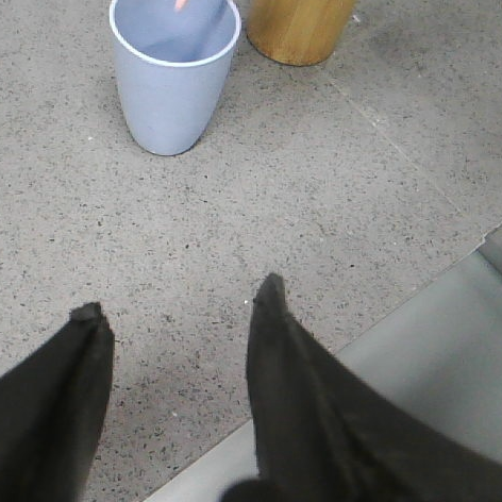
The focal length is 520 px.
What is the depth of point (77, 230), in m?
0.354
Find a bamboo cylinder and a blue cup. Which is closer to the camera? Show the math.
Bamboo cylinder: pixel (295, 28), depth ≈ 41.7 cm
Blue cup: pixel (165, 93), depth ≈ 31.3 cm
Compare the depths: 31.3 < 41.7
Answer: blue cup
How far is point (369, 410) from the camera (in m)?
0.077
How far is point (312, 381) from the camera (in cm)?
8.6
